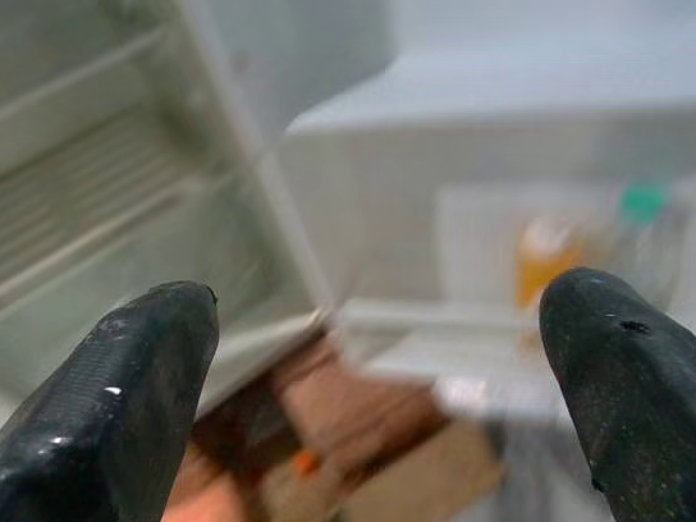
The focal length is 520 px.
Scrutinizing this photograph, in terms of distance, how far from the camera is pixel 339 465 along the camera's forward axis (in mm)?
735

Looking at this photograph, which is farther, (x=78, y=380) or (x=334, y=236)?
(x=334, y=236)

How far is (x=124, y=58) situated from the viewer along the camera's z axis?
0.515 metres

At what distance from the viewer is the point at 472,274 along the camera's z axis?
526 millimetres

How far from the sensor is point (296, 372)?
2.423 ft

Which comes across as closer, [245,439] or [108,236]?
[108,236]

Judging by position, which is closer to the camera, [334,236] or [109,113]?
[334,236]

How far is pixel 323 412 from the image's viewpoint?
69.6 centimetres

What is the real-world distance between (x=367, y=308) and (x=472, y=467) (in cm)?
37.0

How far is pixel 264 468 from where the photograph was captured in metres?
0.857

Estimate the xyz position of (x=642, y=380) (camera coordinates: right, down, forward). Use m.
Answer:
(0.039, 0.016, 0.068)

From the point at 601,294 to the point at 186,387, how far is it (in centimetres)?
6.9

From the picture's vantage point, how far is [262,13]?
344mm

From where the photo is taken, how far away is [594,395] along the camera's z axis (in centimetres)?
8.0

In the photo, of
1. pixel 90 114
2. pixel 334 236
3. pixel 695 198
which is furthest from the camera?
pixel 90 114

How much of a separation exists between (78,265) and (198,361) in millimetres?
546

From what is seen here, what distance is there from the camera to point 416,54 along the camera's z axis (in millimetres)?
366

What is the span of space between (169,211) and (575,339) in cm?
56.7

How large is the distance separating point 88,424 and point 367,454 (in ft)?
2.440

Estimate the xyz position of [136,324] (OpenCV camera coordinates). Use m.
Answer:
(-0.030, 0.009, 0.074)

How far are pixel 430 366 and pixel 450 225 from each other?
0.161 meters

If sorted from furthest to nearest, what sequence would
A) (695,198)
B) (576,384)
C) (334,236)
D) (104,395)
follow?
(334,236)
(695,198)
(576,384)
(104,395)

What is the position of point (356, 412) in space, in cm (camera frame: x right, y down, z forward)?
(1.0, 20.3, 68.7)
